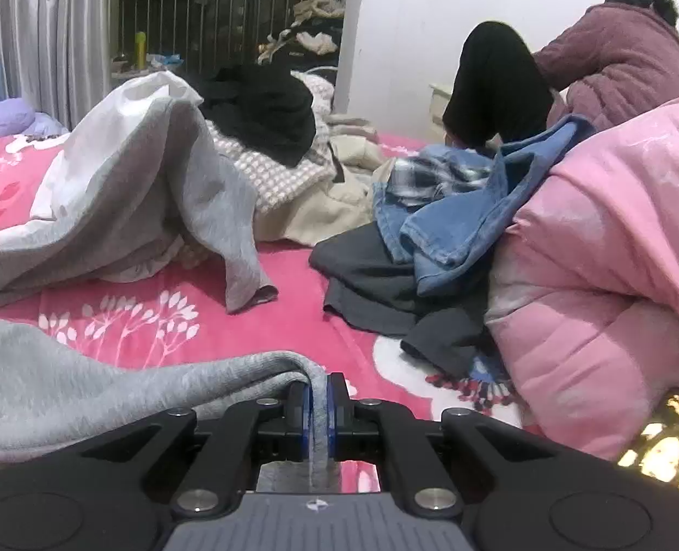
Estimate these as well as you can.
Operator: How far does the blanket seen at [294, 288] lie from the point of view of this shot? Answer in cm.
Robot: 44.7 cm
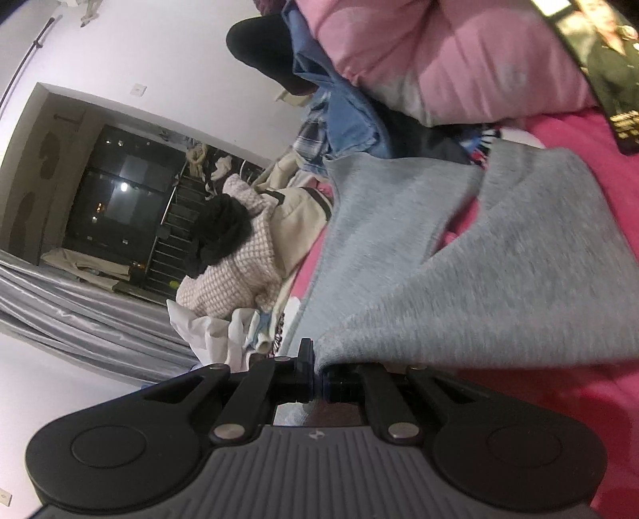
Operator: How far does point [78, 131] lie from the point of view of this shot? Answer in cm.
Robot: 212.5 cm
